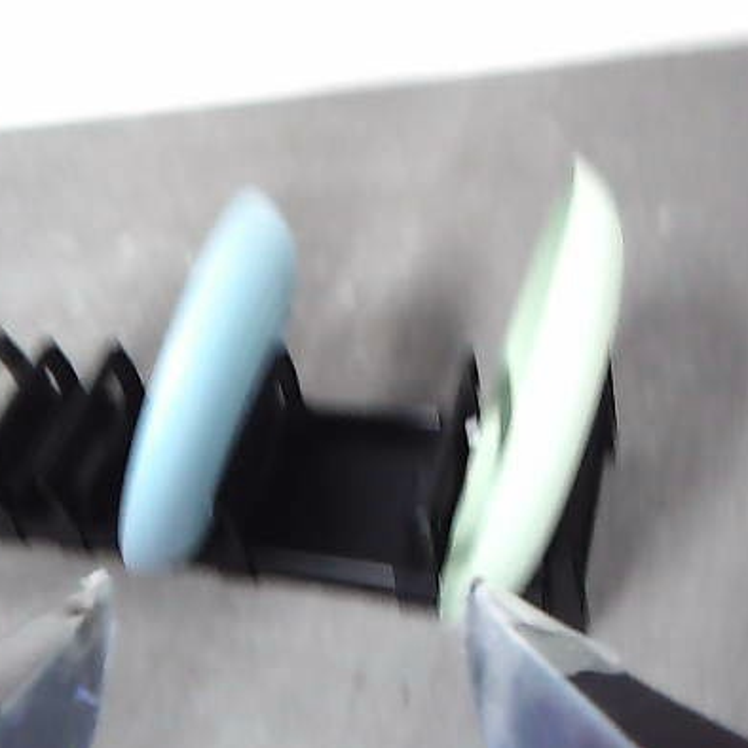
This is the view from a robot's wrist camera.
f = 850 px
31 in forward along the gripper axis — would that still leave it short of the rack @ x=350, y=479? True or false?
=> False.
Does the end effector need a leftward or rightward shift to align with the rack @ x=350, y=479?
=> right
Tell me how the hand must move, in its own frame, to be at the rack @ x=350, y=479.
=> Right 1.4 in, then down 5.2 in, then forward 13.5 in.
